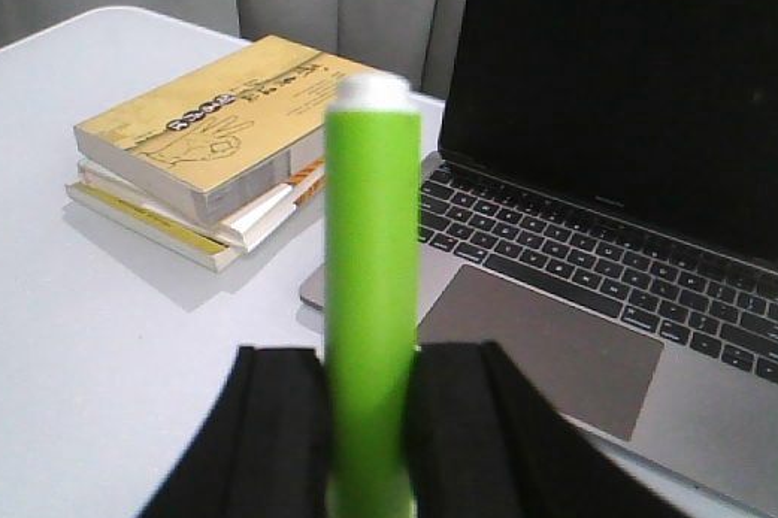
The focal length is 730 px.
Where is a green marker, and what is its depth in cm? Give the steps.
Position in the image: (372, 123)
Edges: (326, 325), (415, 325)
Apparent size = 415 - 326 = 89 px
True size: about 1.3 cm
Depth = focal length * true size / apparent size = 730 * 1.3 / 89 = 10.7 cm
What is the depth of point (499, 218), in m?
0.559
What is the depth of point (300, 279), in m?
0.514
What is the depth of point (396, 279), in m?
0.105
